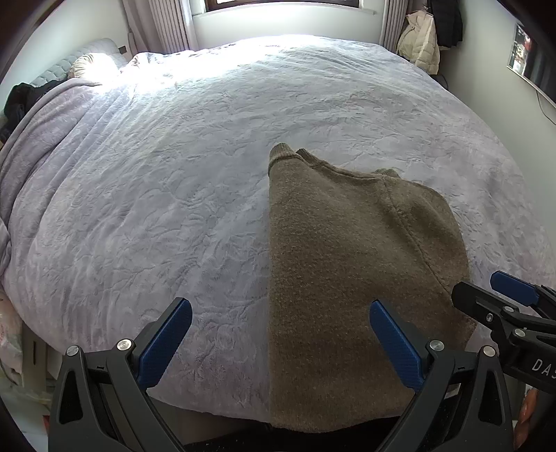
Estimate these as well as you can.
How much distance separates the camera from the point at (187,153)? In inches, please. 14.9
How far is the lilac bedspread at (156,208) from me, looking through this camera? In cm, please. 31.0
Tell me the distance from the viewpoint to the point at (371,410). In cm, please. 13.1
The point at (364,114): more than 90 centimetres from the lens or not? No
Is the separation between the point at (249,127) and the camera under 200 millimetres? No
